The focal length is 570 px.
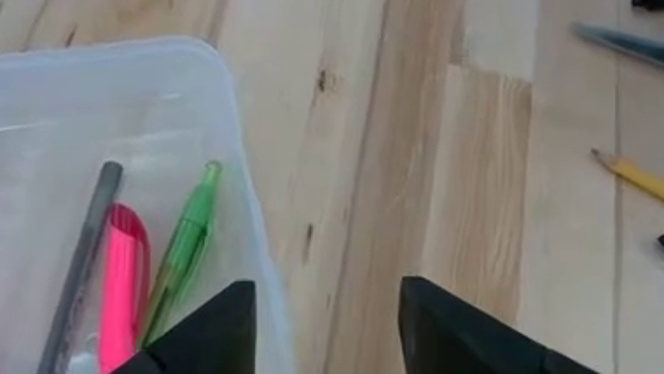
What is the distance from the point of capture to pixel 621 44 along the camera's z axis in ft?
1.01

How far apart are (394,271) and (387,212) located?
0.03 meters

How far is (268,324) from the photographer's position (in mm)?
218

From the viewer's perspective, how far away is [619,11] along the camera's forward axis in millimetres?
319

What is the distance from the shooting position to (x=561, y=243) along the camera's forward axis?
263 mm

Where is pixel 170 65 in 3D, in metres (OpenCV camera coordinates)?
(-0.066, -0.050, 0.228)

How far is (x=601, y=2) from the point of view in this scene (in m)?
0.32

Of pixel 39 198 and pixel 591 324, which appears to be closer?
pixel 39 198

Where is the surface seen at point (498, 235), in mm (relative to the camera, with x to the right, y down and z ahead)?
(73, 22, 258)

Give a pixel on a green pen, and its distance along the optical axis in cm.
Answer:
(175, 247), 21.7 cm

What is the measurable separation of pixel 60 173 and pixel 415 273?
0.506ft

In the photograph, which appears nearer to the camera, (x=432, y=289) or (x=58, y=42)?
(x=432, y=289)

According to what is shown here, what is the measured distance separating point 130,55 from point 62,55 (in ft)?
0.08

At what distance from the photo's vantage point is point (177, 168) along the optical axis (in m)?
0.23

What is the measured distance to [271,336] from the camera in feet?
0.71

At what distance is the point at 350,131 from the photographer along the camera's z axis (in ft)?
0.86

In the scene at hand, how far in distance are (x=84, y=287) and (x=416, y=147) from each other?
0.512 feet

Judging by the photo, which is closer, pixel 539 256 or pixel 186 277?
pixel 186 277
